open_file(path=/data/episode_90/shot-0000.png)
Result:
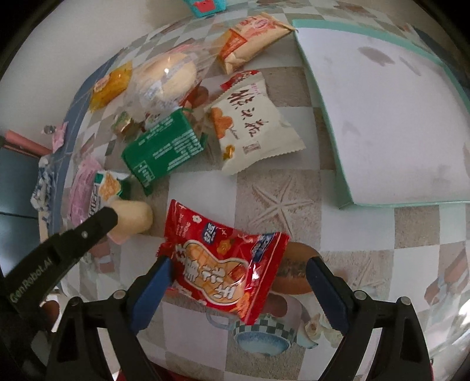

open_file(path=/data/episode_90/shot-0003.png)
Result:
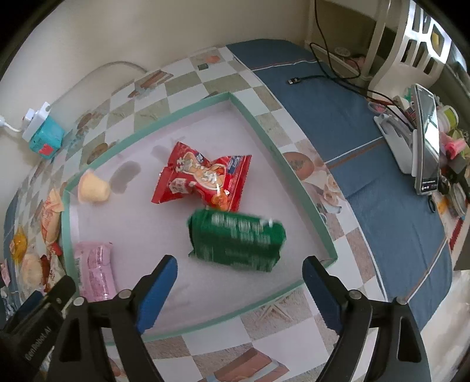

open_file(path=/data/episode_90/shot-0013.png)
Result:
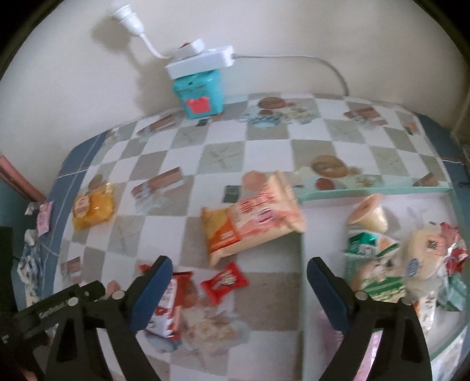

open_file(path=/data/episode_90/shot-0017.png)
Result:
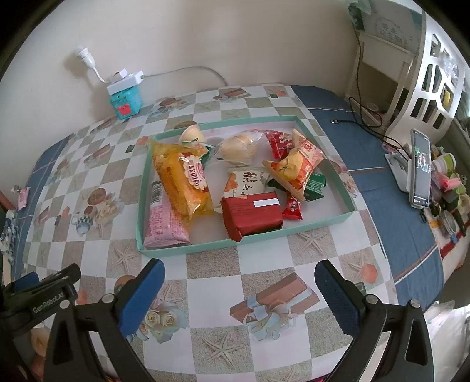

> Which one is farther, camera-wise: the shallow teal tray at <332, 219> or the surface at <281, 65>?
the surface at <281, 65>
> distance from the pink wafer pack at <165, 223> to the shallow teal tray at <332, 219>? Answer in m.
0.213 m
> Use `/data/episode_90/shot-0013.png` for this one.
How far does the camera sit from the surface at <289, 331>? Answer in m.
0.140 m
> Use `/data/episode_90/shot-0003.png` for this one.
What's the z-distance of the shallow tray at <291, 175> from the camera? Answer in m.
0.166 m
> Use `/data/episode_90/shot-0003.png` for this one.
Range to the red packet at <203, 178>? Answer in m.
0.148 m
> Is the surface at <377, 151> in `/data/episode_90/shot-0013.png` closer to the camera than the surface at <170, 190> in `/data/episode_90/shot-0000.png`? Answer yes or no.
no
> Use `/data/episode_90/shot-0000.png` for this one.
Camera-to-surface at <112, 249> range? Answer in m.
0.175 m
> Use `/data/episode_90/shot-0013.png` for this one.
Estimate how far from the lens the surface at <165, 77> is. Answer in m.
0.288 m
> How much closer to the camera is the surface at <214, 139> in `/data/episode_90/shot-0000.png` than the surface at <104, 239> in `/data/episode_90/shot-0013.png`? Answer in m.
0.067 m
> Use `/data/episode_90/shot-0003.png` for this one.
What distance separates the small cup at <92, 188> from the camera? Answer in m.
0.175 m
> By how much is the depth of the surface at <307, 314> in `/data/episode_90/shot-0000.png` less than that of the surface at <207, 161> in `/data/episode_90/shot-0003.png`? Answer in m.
0.053 m
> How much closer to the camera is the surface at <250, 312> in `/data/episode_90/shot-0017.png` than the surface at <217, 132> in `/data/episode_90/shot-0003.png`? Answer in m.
0.034 m
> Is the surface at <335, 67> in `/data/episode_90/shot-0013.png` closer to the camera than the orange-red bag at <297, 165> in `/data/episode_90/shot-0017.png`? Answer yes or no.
no
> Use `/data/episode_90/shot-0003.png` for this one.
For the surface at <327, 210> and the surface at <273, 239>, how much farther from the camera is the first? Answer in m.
0.046 m
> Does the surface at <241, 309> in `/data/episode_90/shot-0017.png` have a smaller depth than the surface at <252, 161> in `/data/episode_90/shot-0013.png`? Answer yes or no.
yes
